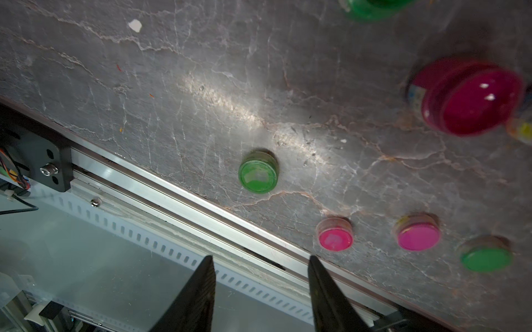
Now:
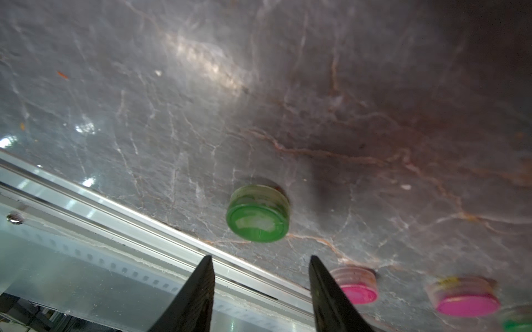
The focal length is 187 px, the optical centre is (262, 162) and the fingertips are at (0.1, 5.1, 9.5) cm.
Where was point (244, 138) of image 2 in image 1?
[246, 120]
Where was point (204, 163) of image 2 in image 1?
[224, 140]
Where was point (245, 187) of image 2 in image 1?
[249, 154]
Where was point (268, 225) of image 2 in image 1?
[264, 176]
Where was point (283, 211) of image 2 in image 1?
[273, 165]
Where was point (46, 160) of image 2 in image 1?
[127, 152]
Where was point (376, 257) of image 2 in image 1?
[345, 204]
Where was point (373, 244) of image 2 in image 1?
[339, 192]
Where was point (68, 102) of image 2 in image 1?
[151, 110]
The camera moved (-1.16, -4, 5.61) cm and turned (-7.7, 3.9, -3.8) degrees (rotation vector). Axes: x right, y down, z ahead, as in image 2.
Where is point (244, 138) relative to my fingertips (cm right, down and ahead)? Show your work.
In image 1: (246, 120)
Lens distortion: small
With the camera's turn undone = (246, 120) rotated by (7.7, -3.9, 3.8) degrees = (236, 91)
Shift in y = 91 - 138 = -47 px
Pixels from centre = 91 - 162 = -71 px
Depth = (focal length · move down - pixels from centre · move ahead) / shift = (187 · (-4) - (-71) · 5.61) / (-47) = (-748 - (-398.31)) / (-47) = -349.69 / (-47) = 7.4 cm
Right of the camera = (x - centre x) · depth / focal length = (244 - 262) · 7.4 / 187 = -0.7 cm
Down from the camera = (y - centre y) · depth / focal length = (138 - 162) · 7.4 / 187 = -0.9 cm
From the fingertips = (right, down, depth) - fingertips = (-0.7, -0.9, 7.4) - (0.1, 5.1, 9.5) = (-0.8, -6.0, -2.1) cm
Between the fingers? no
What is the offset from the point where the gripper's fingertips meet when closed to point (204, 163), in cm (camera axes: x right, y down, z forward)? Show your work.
In image 1: (224, 140)
Lens distortion: small
With the camera's turn undone = (224, 140) rotated by (7.7, -3.9, 3.8) degrees = (212, 110)
Shift in y = 110 - 163 = -53 px
Pixels from centre = 110 - 162 = -52 px
Depth = (focal length · move down - pixels from centre · move ahead) / shift = (187 · (-4) - (-52) · 5.61) / (-53) = (-748 - (-291.72)) / (-53) = -456.28 / (-53) = 8.6 cm
Right of the camera = (x - centre x) · depth / focal length = (204 - 262) · 8.6 / 187 = -2.7 cm
Down from the camera = (y - centre y) · depth / focal length = (163 - 162) · 8.6 / 187 = 0.0 cm
From the fingertips = (right, down, depth) - fingertips = (-2.7, 0.0, 8.6) - (0.1, 5.1, 9.5) = (-2.8, -5.1, -0.9) cm
Between the fingers? no
